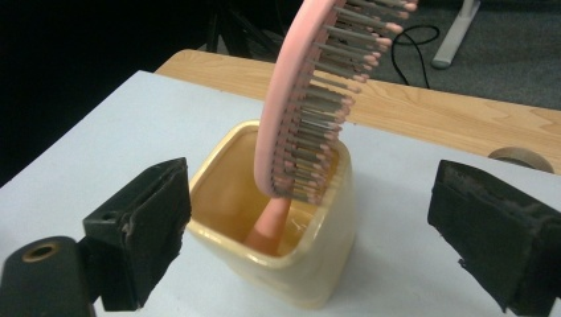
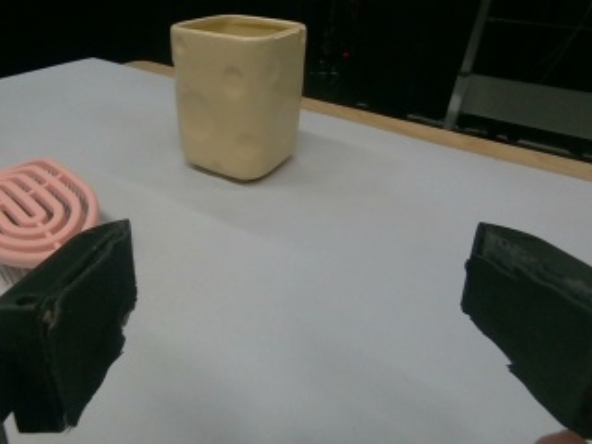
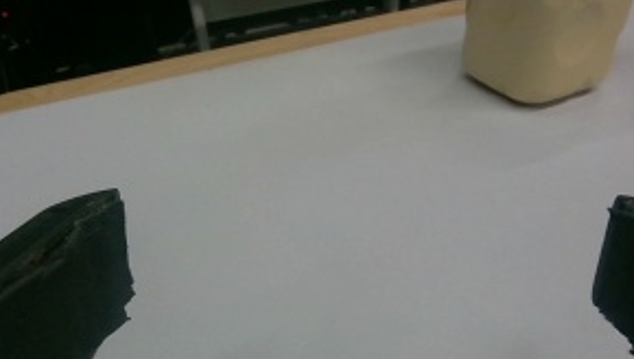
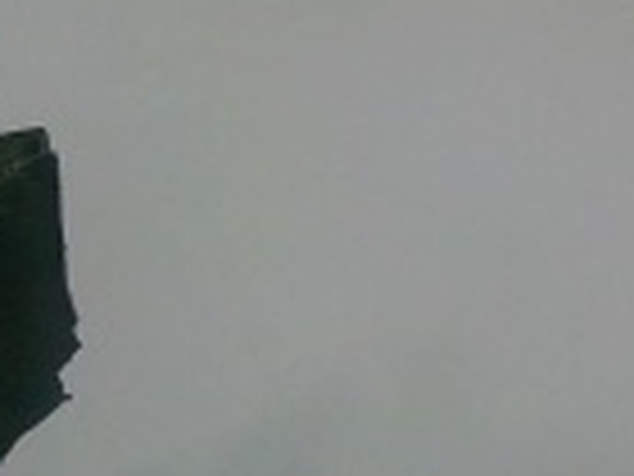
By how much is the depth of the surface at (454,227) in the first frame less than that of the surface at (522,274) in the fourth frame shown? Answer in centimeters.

11.9 centimeters

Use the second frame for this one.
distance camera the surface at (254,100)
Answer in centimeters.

About 28.1 centimeters

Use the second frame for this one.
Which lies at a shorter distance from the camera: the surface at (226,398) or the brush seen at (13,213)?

The surface at (226,398)

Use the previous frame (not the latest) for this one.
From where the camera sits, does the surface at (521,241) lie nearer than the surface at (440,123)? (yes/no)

Yes

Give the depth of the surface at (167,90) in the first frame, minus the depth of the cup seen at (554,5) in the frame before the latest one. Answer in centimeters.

15.9 centimeters

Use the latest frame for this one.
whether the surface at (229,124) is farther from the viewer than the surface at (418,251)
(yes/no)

Yes

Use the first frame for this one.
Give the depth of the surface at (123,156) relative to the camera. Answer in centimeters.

About 37.1 centimeters

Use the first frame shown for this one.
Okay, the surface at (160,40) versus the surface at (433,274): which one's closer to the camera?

The surface at (433,274)

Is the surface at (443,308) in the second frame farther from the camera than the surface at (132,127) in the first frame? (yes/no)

No

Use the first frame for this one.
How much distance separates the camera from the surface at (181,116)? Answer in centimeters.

About 39.3 centimeters

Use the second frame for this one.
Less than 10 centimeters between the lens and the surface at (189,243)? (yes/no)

No

